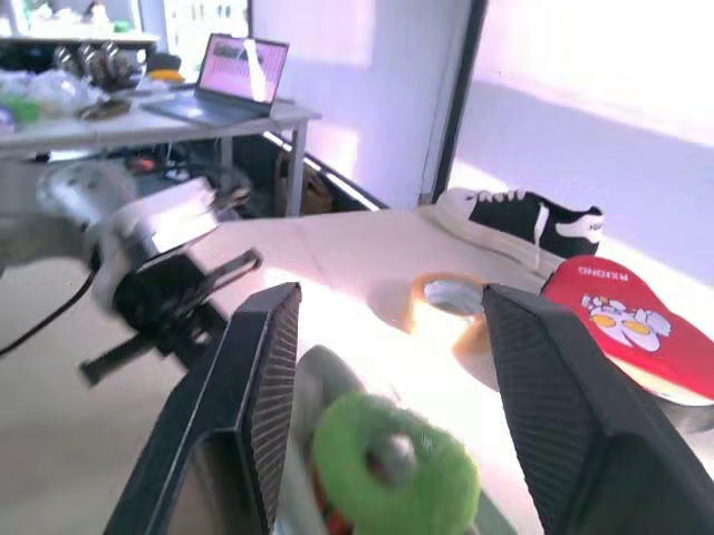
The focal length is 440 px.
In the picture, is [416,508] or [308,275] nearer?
[416,508]

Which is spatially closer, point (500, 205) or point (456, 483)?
point (456, 483)

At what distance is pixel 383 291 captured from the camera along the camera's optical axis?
0.566 metres

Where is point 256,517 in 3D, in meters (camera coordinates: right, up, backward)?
(-0.014, -0.038, -0.067)

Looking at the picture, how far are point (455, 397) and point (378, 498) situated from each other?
26.9 centimetres

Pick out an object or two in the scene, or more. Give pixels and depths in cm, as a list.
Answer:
- keychain [392, 468]: 18.2 cm

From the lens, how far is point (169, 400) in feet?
0.209

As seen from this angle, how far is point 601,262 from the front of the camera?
0.541m

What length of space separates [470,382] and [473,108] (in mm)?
751

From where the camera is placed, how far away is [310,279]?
0.577 metres

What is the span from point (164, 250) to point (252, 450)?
0.185 m

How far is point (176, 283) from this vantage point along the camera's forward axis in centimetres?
25.9

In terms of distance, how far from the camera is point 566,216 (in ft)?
2.307

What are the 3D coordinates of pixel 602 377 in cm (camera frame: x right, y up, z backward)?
(3.7, -1.6, -6.4)

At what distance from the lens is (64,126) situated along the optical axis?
111.1 centimetres

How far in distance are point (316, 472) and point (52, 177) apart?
236 mm

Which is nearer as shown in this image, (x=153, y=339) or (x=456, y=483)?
(x=456, y=483)

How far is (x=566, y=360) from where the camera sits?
66 mm
